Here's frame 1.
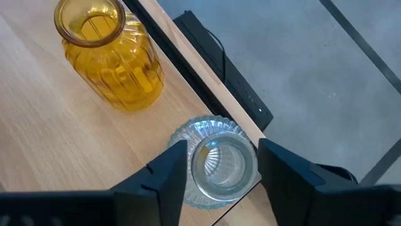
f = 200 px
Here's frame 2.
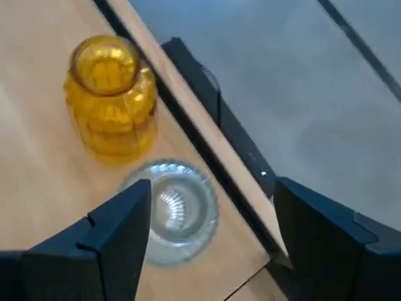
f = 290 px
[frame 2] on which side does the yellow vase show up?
Left.
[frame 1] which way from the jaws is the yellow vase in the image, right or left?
Left.
